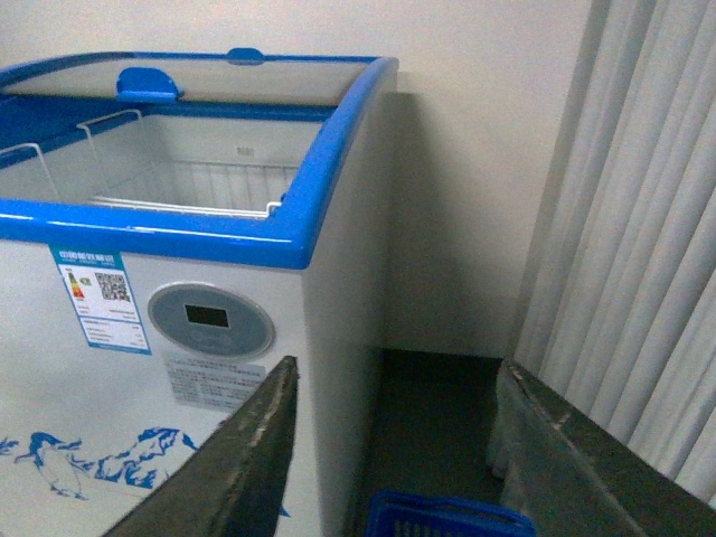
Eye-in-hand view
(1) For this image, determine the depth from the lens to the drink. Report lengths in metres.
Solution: can't see any drink
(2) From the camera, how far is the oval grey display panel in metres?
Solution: 0.372
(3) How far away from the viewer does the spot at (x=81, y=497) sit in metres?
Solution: 0.561
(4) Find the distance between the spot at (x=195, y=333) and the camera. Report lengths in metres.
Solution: 0.383
